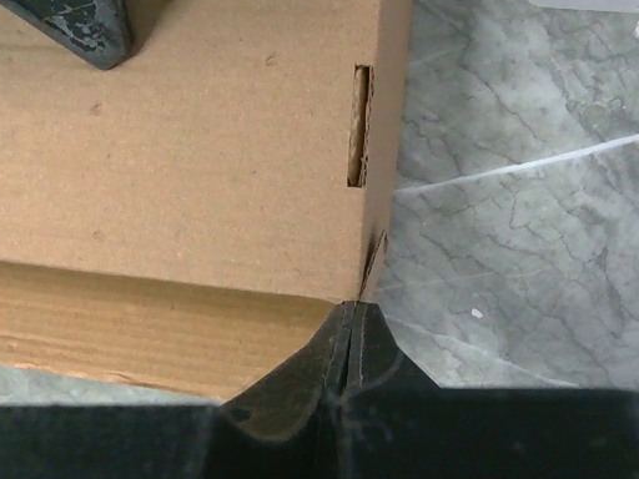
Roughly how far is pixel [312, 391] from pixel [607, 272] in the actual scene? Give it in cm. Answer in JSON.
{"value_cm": 13.7}
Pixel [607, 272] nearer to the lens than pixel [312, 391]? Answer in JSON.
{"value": false}
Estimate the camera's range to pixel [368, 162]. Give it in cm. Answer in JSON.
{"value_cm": 13.8}
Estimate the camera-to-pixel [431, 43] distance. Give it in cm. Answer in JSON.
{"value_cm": 17.6}
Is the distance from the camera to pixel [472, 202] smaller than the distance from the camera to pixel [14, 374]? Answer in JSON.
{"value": true}
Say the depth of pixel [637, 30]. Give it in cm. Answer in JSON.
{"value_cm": 15.9}
